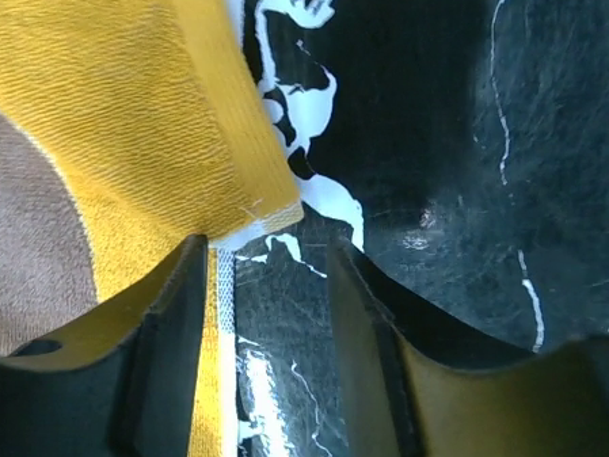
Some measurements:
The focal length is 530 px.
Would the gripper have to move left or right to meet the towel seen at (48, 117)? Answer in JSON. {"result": "left"}
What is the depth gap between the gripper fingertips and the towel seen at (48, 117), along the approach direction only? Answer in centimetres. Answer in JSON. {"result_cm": 3.4}
